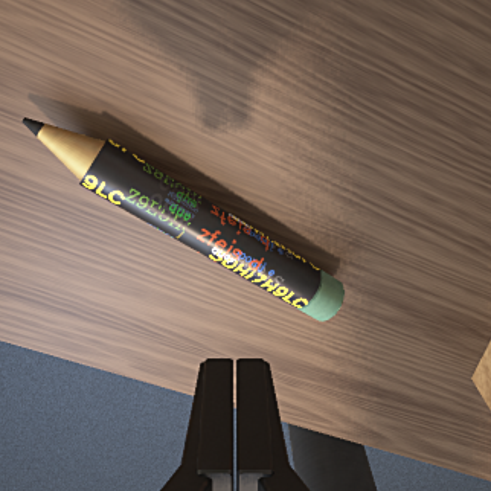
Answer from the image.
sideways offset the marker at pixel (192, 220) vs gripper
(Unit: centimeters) 1.5 centimeters to the left
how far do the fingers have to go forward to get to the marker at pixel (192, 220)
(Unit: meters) roughly 0.061 meters
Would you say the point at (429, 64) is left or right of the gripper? right
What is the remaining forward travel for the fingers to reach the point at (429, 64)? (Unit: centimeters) roughly 7.8 centimeters
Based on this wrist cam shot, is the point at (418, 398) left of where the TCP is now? nope
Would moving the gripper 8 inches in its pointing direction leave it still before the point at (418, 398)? nope
